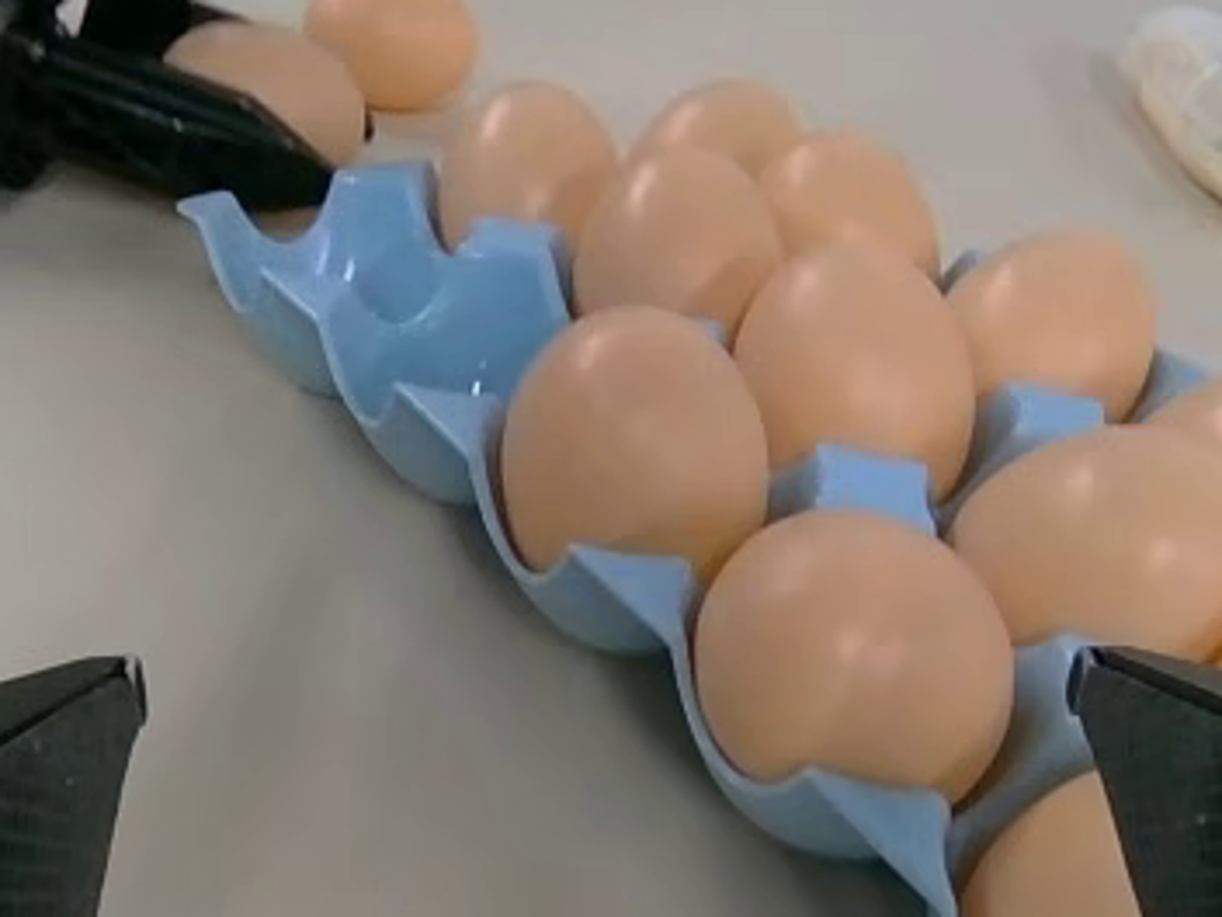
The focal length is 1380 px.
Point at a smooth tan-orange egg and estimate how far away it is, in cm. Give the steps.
Location: (630, 449)
Edge pixels: (503, 432), (760, 448)
Apparent size = √((760 - 503)² + (448 - 432)²) = 257 px
Real size ≈ 3.9 cm
Distance from the camera = focal length · real size / apparent size = 1380 · 3.9 / 257 = 20.9 cm
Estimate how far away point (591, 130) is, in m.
0.293
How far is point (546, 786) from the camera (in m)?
0.206
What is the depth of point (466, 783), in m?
0.204
